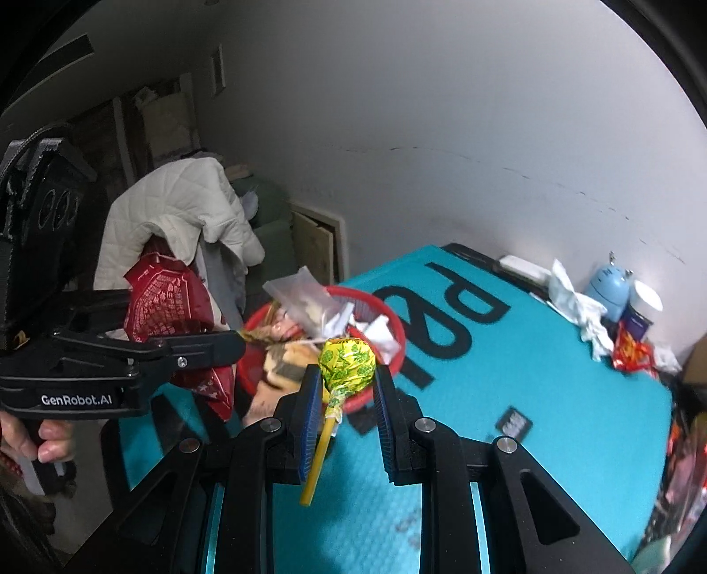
In this image, point (454, 262) is behind point (134, 301) by roughly 36.9cm.
In this image, point (538, 241) is behind point (448, 345) by roughly 8.9cm.
In this image, point (252, 134) is behind point (547, 183) by roughly 87.6cm.
The straight-line distance between point (454, 262) and point (547, 183) is 24.3cm.
